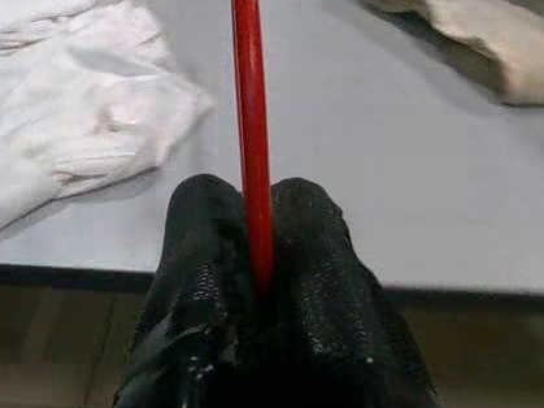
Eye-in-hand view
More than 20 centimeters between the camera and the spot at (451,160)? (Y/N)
Y.

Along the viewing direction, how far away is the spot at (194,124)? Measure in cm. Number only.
31.3

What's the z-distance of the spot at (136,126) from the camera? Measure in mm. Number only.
290

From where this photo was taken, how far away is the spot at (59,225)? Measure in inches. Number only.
9.8

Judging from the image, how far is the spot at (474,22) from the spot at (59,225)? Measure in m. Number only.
0.328

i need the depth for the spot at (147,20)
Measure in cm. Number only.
40.2

